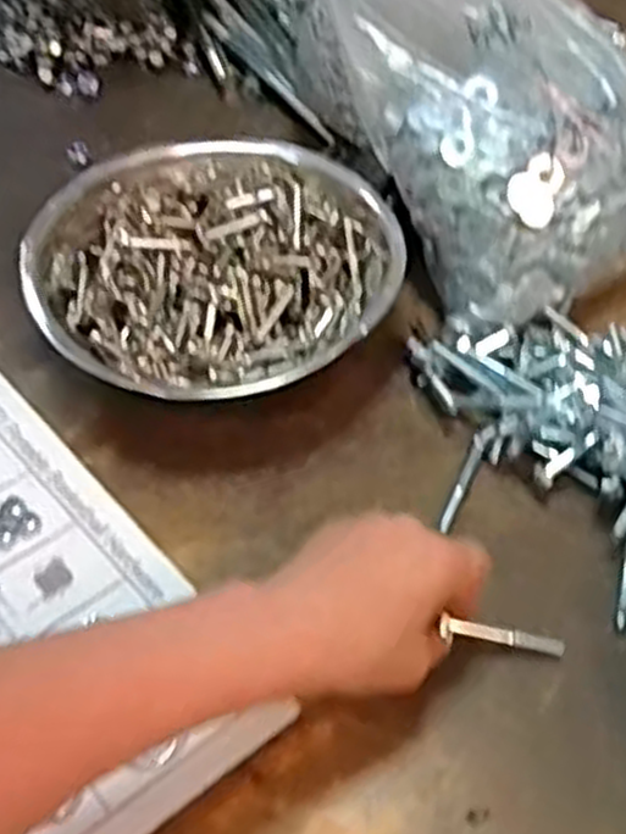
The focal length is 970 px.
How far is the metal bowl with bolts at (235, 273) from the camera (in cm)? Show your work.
Endpoints: (17, 261), (408, 261)
Physical size ~ 24.1 cm
Apparent size = 408 - 17 = 391 px
Depth = focal length * physical size / apparent size = 970 * 24.1 / 391 = 59.8 cm
